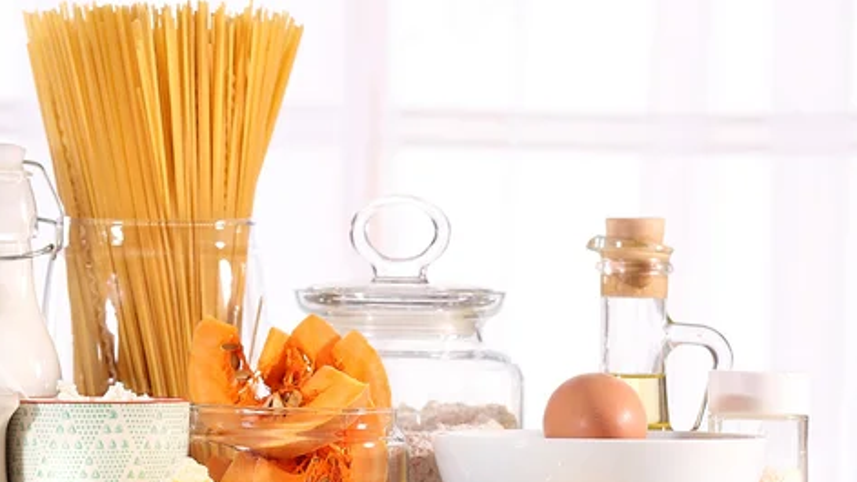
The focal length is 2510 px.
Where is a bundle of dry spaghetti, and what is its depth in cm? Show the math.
Position in the image: (155, 171)
Endpoints: (137, 390), (170, 8)
Span in the image = √((170 − 137)² + (390 − 8)²) = 383 px
Actual span ≈ 18.8 cm
Distance from the camera = focal length × actual span ÷ span in the image = 2510 × 18.8 ÷ 383 = 123.2 cm
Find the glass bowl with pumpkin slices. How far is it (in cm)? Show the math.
Position in the image: (293, 417)
Endpoints: (190, 366), (404, 471)
Span in the image = √((404 − 190)² + (471 − 366)²) = 238 px
Actual span ≈ 10.9 cm
Distance from the camera = focal length × actual span ÷ span in the image = 2510 × 10.9 ÷ 238 = 115.0 cm
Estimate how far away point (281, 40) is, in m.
1.258
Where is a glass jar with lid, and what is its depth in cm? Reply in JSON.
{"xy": [424, 342], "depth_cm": 123.0}
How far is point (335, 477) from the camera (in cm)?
114.2
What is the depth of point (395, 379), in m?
1.213
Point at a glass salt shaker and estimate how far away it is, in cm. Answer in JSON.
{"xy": [779, 481], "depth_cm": 118.0}
